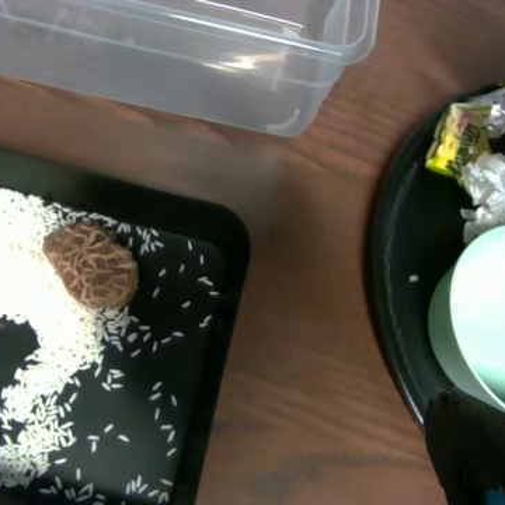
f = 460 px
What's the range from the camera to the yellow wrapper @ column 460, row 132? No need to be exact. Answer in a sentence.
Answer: The camera is separated from the yellow wrapper @ column 460, row 132 by 0.32 m.
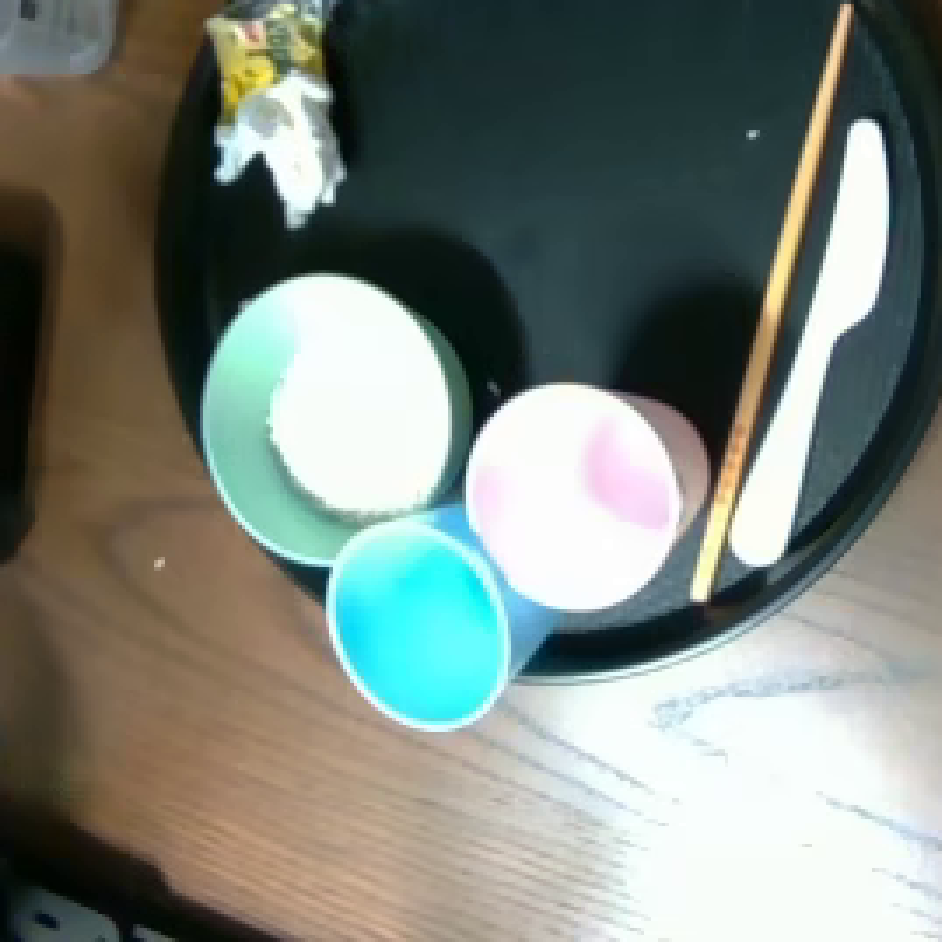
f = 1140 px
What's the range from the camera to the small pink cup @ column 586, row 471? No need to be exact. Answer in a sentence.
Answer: The camera is separated from the small pink cup @ column 586, row 471 by 0.39 m.
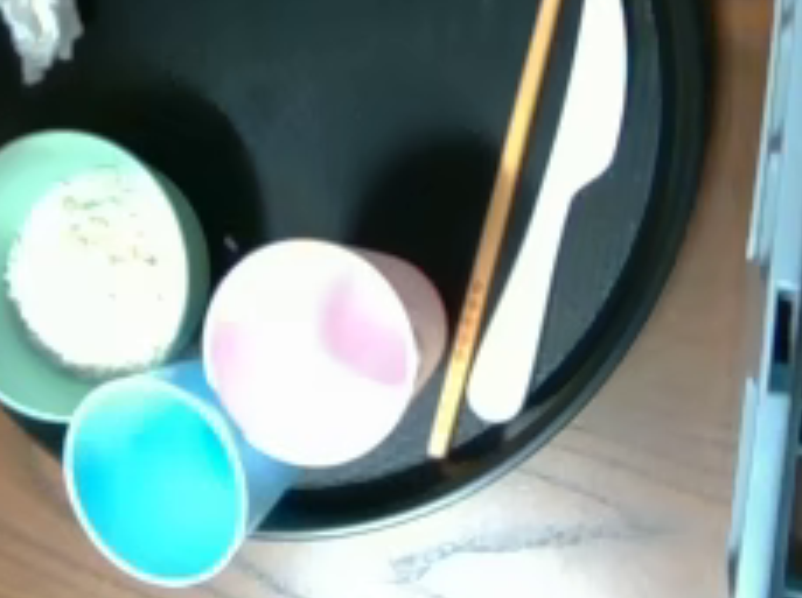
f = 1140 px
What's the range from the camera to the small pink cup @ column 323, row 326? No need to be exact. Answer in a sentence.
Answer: The camera is separated from the small pink cup @ column 323, row 326 by 0.39 m.
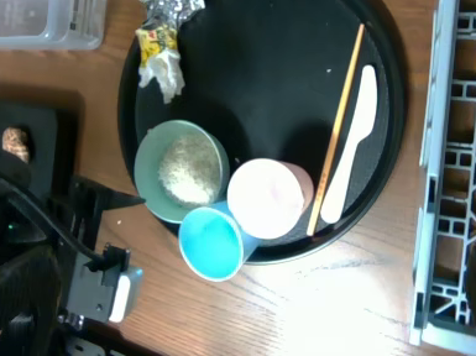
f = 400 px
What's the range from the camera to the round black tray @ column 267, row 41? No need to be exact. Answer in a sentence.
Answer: The camera is separated from the round black tray @ column 267, row 41 by 0.48 m.
